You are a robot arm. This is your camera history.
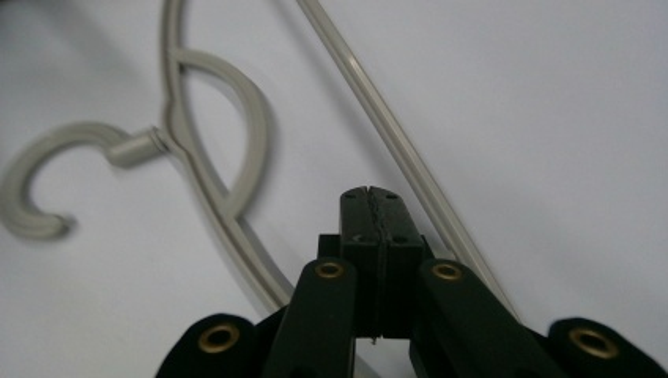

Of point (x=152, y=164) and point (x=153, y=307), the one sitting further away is point (x=152, y=164).
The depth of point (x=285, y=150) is 18.8 centimeters.
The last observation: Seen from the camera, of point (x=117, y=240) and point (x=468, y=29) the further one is point (x=468, y=29).
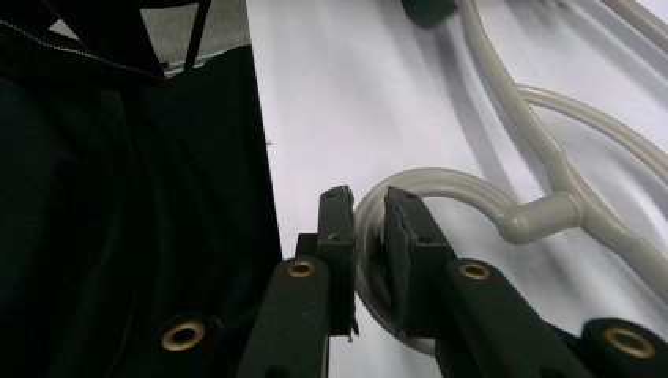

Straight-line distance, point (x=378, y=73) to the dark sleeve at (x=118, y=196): 18.6 centimeters.
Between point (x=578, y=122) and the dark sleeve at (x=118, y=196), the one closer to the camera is point (x=578, y=122).
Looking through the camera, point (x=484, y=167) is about 16.9 centimeters away.
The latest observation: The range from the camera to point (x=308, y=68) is 21.3 centimeters.
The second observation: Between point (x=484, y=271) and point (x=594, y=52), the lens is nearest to point (x=484, y=271).
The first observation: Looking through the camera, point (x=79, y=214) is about 17.3 centimeters away.
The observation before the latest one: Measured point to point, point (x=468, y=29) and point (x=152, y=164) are 21.6 centimeters apart.
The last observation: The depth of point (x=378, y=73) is 20.5 centimeters.
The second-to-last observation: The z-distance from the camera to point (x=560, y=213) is 16.6 centimeters.
